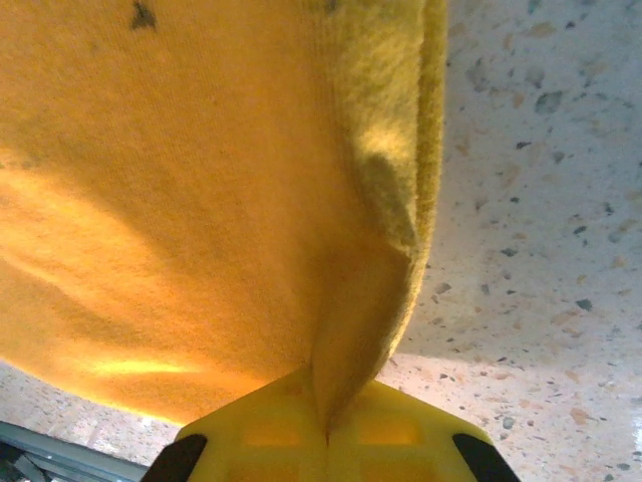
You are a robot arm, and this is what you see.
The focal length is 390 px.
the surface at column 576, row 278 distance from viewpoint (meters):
0.071
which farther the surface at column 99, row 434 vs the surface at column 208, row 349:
surface at column 99, row 434
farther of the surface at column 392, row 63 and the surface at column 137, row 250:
surface at column 137, row 250
